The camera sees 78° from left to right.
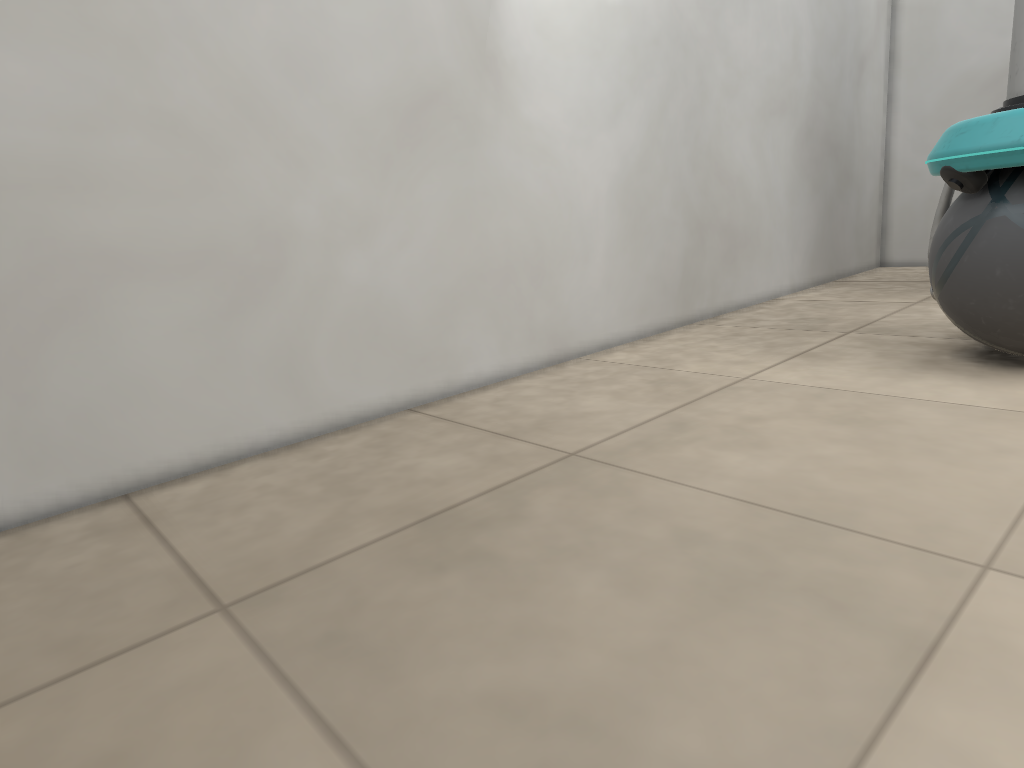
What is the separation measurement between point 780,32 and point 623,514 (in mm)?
1769

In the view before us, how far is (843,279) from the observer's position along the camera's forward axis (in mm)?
2291

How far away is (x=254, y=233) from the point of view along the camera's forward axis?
0.92 metres

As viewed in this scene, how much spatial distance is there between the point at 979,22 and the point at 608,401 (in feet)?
7.19

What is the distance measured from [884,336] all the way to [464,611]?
3.937 ft

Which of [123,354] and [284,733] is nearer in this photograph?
[284,733]

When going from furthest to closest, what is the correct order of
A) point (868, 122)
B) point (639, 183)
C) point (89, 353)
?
point (868, 122) → point (639, 183) → point (89, 353)

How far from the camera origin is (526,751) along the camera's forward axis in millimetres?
373

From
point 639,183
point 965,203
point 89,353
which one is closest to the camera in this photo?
point 89,353

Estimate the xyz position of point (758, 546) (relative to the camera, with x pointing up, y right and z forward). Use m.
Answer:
(-0.146, 0.222, 0.570)

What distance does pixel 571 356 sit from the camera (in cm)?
140.3

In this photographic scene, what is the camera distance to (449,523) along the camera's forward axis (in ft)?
2.21

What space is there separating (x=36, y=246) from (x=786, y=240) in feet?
6.31

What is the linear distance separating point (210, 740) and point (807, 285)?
217.8 centimetres

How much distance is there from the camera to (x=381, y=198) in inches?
41.33

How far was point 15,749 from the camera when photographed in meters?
0.41

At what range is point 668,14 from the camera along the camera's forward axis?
1.49m

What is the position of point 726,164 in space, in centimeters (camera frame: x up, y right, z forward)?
(59.7, 58.3, 172.4)

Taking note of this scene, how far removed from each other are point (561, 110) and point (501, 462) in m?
0.81

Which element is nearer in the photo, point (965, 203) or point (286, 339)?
point (286, 339)

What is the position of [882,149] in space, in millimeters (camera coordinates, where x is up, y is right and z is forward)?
(899, 1420, 2430)

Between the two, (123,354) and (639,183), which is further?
(639,183)

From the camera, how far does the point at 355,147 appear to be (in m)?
1.01
